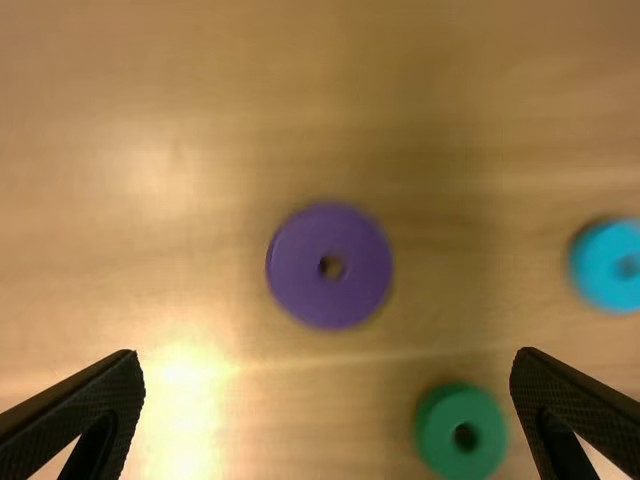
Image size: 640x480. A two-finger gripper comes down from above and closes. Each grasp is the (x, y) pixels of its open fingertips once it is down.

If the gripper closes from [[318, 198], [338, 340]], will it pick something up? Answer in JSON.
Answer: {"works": true}

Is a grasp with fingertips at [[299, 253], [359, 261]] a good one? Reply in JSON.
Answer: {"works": false, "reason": "too_narrow"}

